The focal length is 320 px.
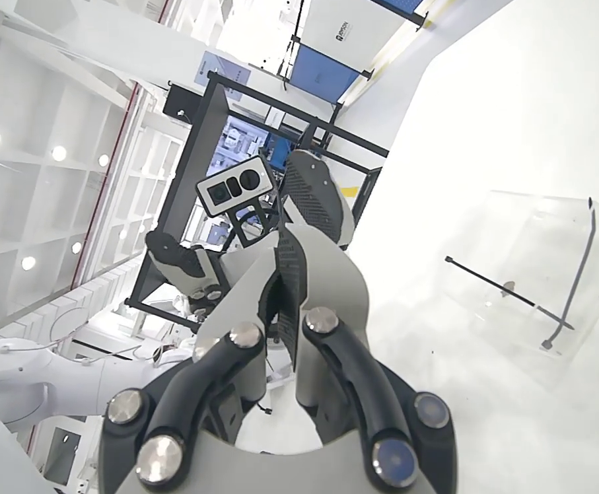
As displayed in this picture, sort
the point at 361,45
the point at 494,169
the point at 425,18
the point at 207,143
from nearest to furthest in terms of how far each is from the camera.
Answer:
the point at 494,169, the point at 207,143, the point at 425,18, the point at 361,45

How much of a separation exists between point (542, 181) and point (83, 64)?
4480mm

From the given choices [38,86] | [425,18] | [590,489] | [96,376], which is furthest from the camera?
[38,86]

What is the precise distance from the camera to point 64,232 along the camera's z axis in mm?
4175

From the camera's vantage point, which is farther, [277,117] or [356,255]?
[277,117]

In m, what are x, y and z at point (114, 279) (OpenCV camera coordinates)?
(-3.037, 0.589, 5.150)

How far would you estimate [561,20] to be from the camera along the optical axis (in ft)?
0.966

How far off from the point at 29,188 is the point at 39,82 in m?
1.164

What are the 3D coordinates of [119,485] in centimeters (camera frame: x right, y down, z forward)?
(-3.4, 4.6, 6.1)

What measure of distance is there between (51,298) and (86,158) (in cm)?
204.8

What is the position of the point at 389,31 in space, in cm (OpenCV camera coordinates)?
(67.6, -160.4, 231.7)

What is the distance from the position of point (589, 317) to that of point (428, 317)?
15.9 cm

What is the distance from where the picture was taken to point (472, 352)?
0.909 ft

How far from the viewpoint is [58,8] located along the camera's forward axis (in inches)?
98.33

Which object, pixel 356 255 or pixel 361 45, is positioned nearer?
pixel 356 255

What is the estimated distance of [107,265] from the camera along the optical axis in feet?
17.438

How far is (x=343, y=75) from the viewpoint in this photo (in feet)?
9.278

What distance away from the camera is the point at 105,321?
16.457ft

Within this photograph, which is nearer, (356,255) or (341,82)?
(356,255)

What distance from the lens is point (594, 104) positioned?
239 millimetres

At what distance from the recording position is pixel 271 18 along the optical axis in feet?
15.793

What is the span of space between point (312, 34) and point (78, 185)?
141.44 inches

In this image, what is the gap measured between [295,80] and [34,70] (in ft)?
8.293
